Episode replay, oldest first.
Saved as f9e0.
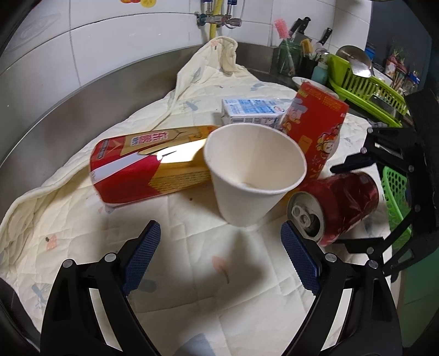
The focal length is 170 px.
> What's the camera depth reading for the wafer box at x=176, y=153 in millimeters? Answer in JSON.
{"answer_mm": 147}
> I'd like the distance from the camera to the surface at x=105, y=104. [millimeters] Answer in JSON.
{"answer_mm": 211}
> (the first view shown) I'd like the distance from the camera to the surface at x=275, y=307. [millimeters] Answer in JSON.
{"answer_mm": 114}
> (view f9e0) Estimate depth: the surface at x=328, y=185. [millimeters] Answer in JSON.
{"answer_mm": 127}
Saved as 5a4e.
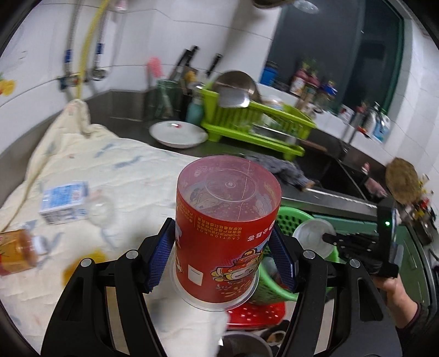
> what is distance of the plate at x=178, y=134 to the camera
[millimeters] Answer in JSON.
{"answer_mm": 555}
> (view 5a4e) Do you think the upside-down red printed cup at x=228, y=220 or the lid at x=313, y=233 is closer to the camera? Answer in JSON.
{"answer": "upside-down red printed cup"}
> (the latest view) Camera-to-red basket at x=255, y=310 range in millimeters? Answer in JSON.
{"answer_mm": 403}
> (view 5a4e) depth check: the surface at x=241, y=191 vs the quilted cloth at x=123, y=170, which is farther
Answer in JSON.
{"answer": "quilted cloth at x=123, y=170"}
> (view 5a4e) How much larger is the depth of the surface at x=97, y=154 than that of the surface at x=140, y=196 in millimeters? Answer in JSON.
{"answer_mm": 61}
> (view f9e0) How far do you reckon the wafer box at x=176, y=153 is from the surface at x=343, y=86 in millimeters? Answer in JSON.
{"answer_mm": 651}
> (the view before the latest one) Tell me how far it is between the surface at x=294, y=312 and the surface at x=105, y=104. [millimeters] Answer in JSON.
{"answer_mm": 370}
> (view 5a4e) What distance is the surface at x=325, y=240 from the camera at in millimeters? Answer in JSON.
{"answer_mm": 264}
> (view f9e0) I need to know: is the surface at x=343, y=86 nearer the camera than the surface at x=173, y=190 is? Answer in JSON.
{"answer": false}
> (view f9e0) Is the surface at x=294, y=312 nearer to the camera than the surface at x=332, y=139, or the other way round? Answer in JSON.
{"answer": "surface at x=294, y=312"}
